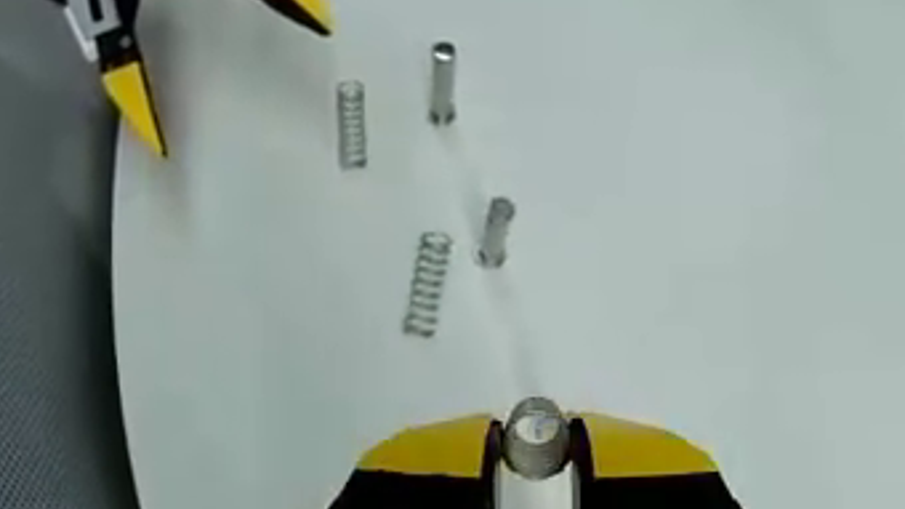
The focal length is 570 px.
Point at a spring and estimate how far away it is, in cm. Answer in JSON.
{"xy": [427, 289], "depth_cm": 28.0}
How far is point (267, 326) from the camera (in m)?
0.258
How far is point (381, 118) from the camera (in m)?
0.327
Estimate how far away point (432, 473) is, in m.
0.083
